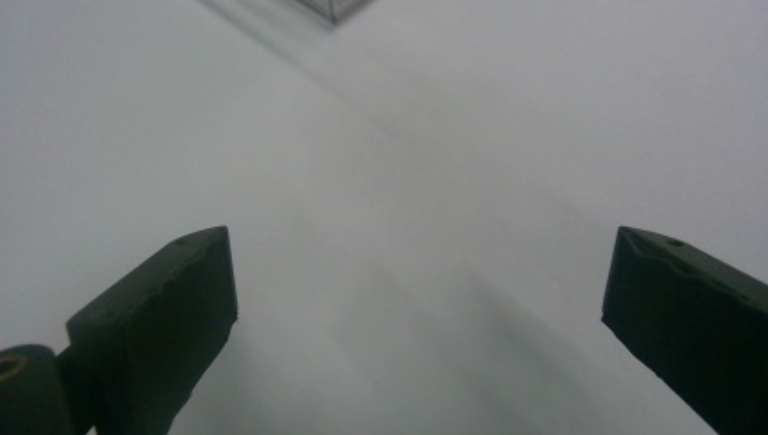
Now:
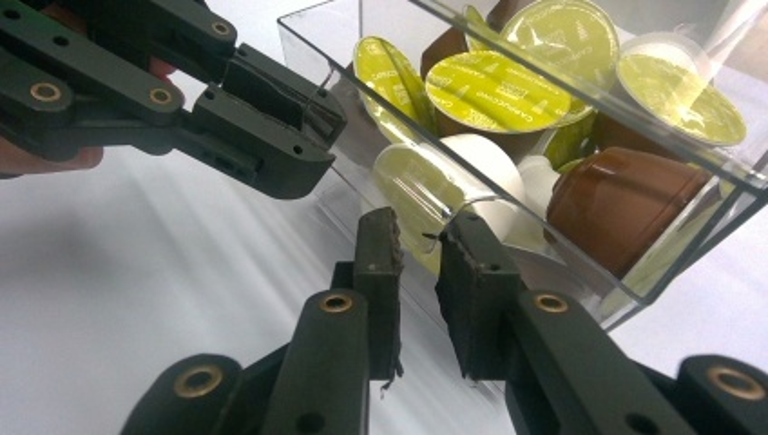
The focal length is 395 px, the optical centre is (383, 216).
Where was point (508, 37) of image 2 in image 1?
out of view
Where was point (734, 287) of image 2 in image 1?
out of view
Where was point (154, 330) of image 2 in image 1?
out of view
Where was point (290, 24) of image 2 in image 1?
out of view
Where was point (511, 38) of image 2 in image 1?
out of view
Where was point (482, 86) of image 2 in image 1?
out of view
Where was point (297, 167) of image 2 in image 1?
moved
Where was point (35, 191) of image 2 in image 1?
out of view
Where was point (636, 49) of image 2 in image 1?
out of view
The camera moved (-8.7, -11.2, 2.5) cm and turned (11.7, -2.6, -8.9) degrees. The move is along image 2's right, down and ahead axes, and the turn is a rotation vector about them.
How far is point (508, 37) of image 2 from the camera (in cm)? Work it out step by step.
Same point in image 1: out of view, so can't triangulate
Estimated depth ≈ 16.3 cm
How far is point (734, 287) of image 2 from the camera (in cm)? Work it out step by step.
Same point in image 1: out of view, so can't triangulate
Estimated depth ≈ 19.7 cm
